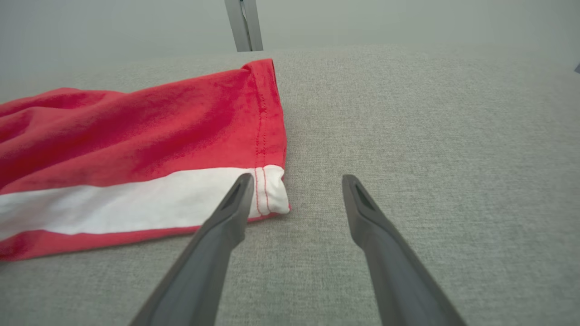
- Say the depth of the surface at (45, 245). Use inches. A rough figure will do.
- Close to 5 in.
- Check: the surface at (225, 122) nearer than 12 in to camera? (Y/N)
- Y
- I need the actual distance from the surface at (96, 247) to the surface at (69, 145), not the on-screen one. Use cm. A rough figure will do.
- My estimate is 7 cm.
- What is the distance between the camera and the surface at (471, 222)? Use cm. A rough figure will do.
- It's about 13 cm away.
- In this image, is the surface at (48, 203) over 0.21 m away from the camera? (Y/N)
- N
